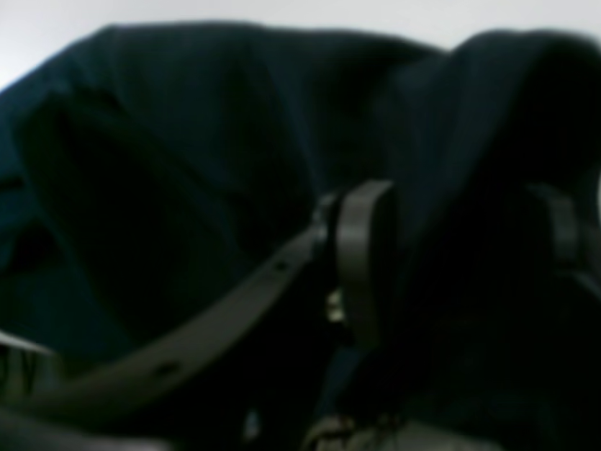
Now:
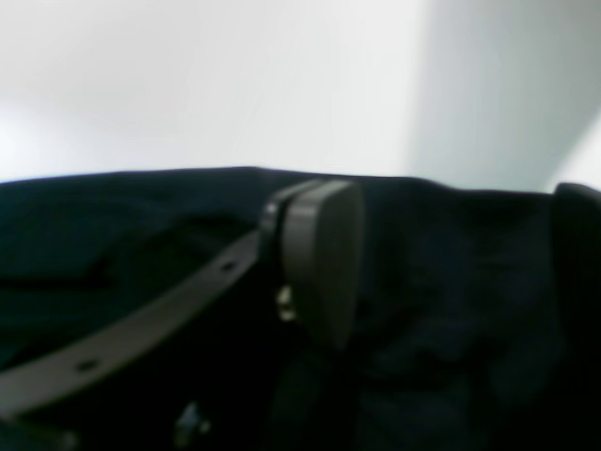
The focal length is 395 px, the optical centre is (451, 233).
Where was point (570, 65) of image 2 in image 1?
out of view
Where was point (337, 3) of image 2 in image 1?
out of view
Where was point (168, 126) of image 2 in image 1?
out of view
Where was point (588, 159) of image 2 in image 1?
out of view
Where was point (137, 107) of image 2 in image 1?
out of view
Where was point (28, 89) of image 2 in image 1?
out of view
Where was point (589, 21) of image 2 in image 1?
out of view
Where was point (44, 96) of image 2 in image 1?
out of view
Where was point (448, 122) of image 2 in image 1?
out of view
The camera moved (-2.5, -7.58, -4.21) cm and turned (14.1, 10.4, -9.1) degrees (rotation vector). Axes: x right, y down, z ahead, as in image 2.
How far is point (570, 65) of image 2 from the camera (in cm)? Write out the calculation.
Same point in image 1: out of view, so can't triangulate
Depth ~ 21.8 cm
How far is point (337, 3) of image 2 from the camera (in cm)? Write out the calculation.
Same point in image 1: out of view, so can't triangulate
Depth ~ 24.2 cm
